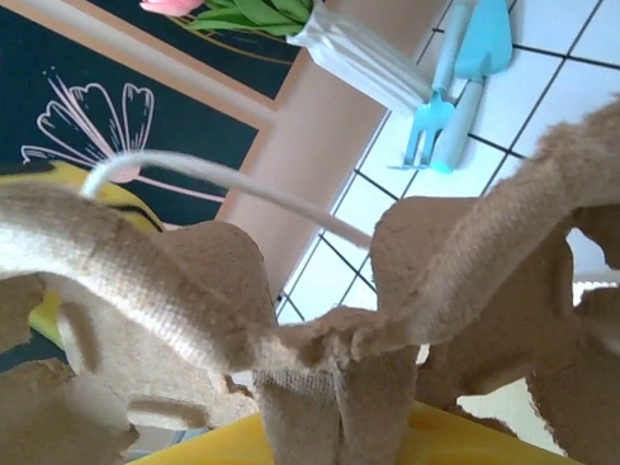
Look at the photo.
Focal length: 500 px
how far away is the brown pulp cup carrier located at [348, 375] from the surface at [81, 43]
Answer in a sentence. A straight line from the surface at [81, 43] to the brown pulp cup carrier located at [348, 375] would be 58.7 cm long.
how far away is the surface at [99, 307] from the surface at [193, 80]
Answer in a sentence. A straight line from the surface at [193, 80] to the surface at [99, 307] would be 55.1 cm long.
how far away is the surface at [563, 374] from the surface at [244, 19]
Answer in a sentence. A straight line from the surface at [244, 19] to the surface at [563, 374] would be 43.9 cm long.
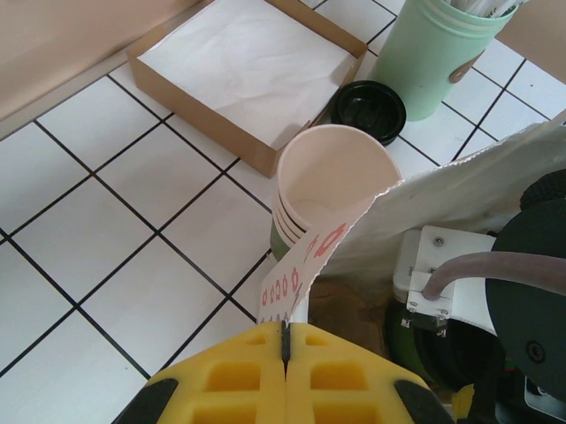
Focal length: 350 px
how far away is the spare black lid located at [368, 108] from the shallow brown tray located at [203, 119]
Answer in a sentence. A straight line from the shallow brown tray located at [203, 119] to the spare black lid located at [368, 108] would be 20.7 cm long.
how far away is the surface at [23, 306] from the surface at [262, 16]
Answer in a sentence. A straight line from the surface at [262, 16] to the surface at [23, 306] would be 42.9 cm long.
how far away is the surface at [312, 85] from the surface at [157, 62]
Answer in a sentence. A straight line from the surface at [157, 62] to the surface at [312, 85] would be 18.3 cm long.
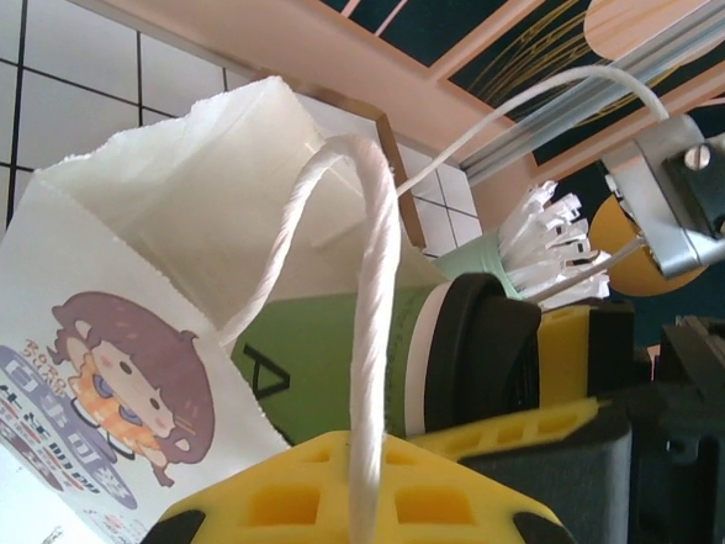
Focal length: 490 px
how far away is the black lid located at [477, 350] from the surface at [273, 52]
Answer in a sentence. A straight line from the surface at [273, 52] to the black lid located at [477, 350] would be 57.8 cm long.
how far away is the surface at [289, 115] from the surface at [672, 217]
Answer in a sentence. A straight line from the surface at [672, 217] to the surface at [289, 115] would be 15.8 cm long.
how far away is the surface at [291, 19] from the surface at [67, 77]
Answer in a sentence. A straight line from the surface at [67, 77] to the surface at [291, 19] would be 26.6 cm long.
